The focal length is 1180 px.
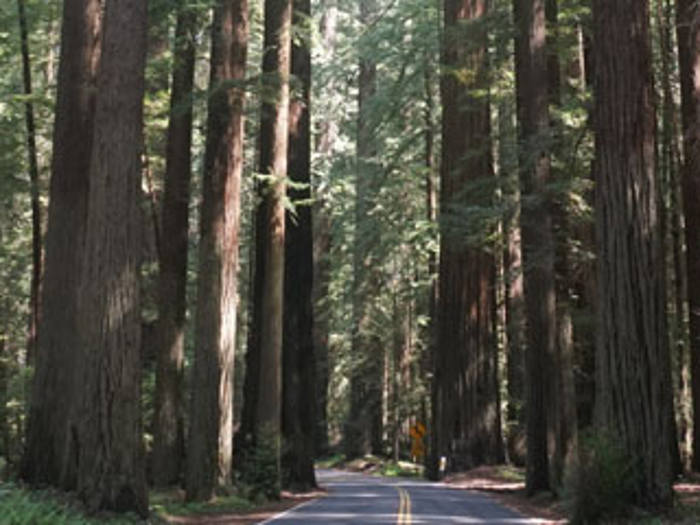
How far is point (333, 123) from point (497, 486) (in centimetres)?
2128

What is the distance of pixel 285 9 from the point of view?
2148cm

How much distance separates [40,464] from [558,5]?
13072 millimetres

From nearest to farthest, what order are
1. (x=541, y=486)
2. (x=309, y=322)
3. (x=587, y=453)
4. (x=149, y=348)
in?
(x=587, y=453), (x=541, y=486), (x=309, y=322), (x=149, y=348)

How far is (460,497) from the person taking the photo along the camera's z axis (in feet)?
73.4

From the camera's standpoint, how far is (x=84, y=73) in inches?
707

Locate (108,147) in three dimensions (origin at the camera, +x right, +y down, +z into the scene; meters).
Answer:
(-2.94, -1.41, 14.69)

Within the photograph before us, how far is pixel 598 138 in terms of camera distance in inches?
574

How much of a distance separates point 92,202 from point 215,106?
5601 mm

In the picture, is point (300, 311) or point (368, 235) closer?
point (300, 311)

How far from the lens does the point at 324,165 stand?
41451 millimetres

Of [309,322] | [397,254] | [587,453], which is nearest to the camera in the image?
[587,453]

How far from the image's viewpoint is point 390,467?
43178 mm

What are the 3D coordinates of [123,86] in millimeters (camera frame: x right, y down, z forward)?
(-2771, -2173, 14747)

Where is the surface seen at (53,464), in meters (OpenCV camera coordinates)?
(-3.93, 2.70, 16.00)

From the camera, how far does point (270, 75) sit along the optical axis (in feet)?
65.5

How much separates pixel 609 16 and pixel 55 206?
819 cm

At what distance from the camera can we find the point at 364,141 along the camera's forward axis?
126ft

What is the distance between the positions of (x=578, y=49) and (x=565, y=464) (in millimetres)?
10555

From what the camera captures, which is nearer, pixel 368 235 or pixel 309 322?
pixel 309 322

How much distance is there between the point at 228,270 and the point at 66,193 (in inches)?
138

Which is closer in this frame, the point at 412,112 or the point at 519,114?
the point at 519,114

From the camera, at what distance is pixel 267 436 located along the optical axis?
837 inches
